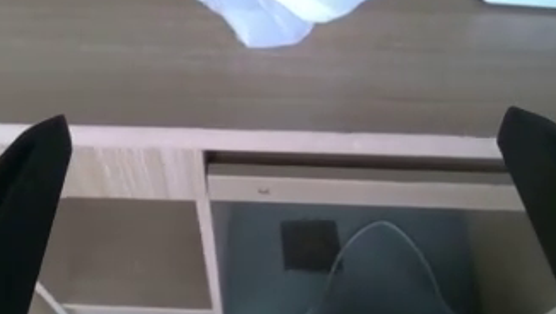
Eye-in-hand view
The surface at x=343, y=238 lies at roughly 114 cm from the camera.
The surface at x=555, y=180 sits 11 cm from the camera.
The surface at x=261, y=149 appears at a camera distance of 45 cm.
